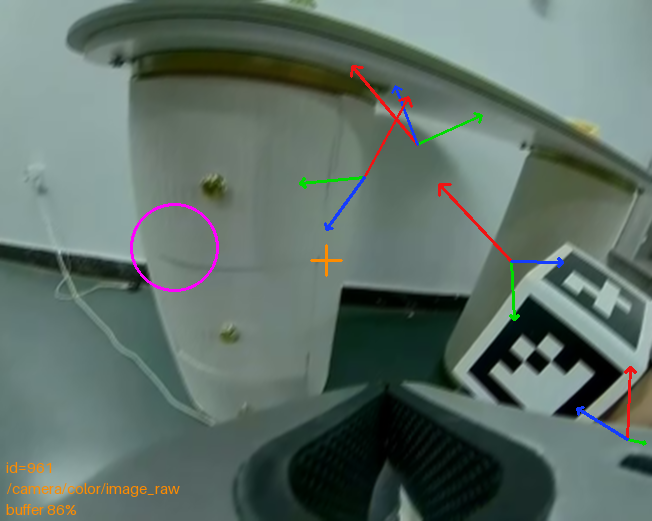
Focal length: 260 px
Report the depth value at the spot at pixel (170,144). around 27 centimeters
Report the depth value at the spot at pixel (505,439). around 5 centimeters
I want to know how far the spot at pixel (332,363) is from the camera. around 80 centimeters
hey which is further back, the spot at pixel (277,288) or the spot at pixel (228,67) the spot at pixel (277,288)
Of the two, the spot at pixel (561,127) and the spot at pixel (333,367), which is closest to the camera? the spot at pixel (561,127)
